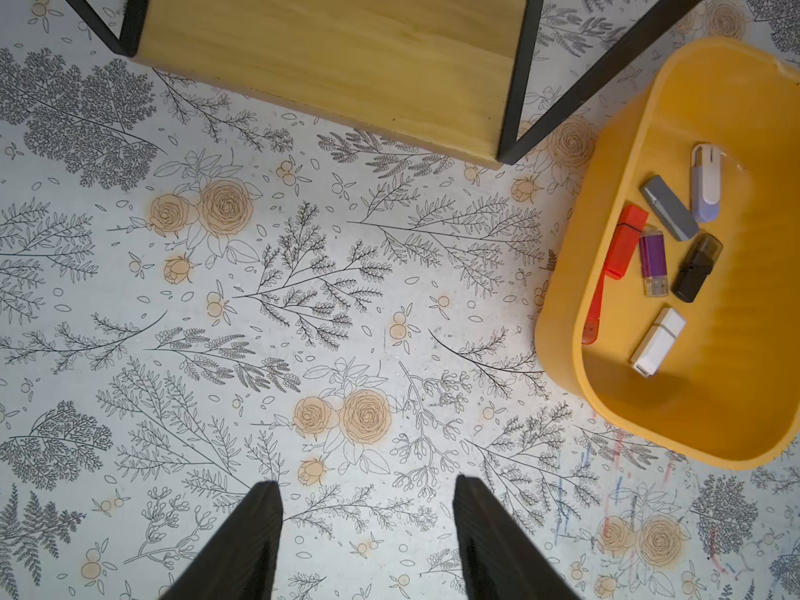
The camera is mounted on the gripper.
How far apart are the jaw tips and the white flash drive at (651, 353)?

Around 28.5 centimeters to the white flash drive at (651, 353).

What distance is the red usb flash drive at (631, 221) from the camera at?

26.4 centimeters from the camera.

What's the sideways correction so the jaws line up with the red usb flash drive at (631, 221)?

From here, 21.2 centimeters right.

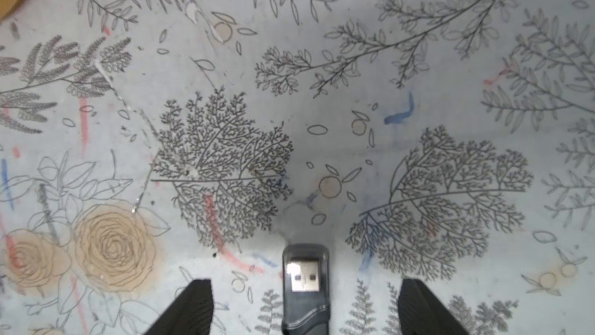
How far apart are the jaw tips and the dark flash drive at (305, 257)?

Around 2.5 centimeters to the dark flash drive at (305, 257).

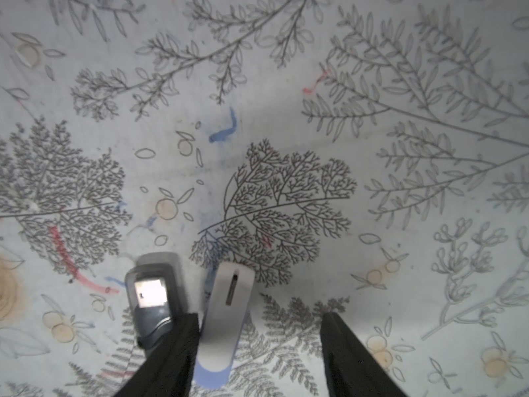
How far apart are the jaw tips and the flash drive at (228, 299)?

Around 1.7 centimeters to the flash drive at (228, 299).

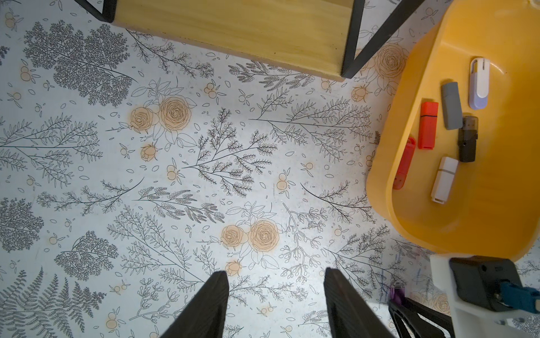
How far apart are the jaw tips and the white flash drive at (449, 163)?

Around 27.0 centimeters to the white flash drive at (449, 163).

